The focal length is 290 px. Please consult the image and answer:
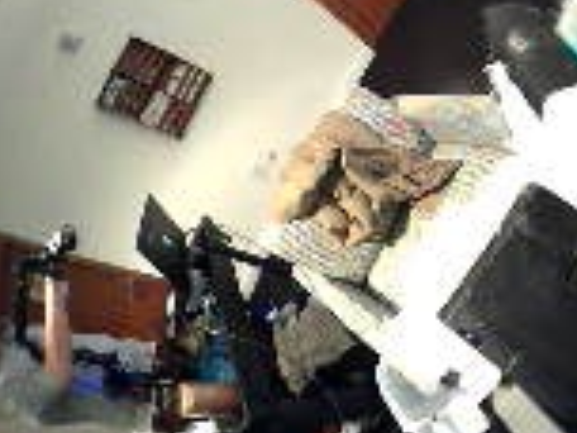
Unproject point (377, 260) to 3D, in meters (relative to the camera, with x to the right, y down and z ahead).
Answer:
(0.318, 0.152, 0.987)

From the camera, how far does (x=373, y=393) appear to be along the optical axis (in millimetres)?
872

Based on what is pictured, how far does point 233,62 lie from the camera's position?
6.927 feet

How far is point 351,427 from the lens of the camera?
2.928ft

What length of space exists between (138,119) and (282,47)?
1.22m

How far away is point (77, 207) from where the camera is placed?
6.179ft

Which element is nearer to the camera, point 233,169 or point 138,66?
point 138,66

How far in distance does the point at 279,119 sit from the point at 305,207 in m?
1.70

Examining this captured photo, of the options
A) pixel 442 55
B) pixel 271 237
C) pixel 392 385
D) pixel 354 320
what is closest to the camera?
pixel 392 385

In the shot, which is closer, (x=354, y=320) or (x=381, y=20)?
(x=354, y=320)

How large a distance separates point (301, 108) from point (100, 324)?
93.44 inches

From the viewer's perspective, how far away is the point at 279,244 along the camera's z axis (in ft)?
3.08

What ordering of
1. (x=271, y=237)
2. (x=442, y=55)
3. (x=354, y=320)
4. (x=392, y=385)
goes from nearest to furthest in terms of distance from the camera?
1. (x=392, y=385)
2. (x=354, y=320)
3. (x=271, y=237)
4. (x=442, y=55)

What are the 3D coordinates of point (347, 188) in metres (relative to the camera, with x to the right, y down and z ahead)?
(0.175, -0.089, 0.863)

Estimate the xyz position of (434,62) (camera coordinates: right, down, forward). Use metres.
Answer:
(0.982, -1.149, 1.799)

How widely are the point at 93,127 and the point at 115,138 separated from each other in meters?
0.19

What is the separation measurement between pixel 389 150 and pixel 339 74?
189.0cm

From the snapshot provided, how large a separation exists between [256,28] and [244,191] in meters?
1.30

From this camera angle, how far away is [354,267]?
98.0cm

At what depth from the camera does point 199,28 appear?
1.95m

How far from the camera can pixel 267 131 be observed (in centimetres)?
233.3

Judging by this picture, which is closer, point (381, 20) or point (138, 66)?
point (138, 66)

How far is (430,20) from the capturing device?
2.02 m
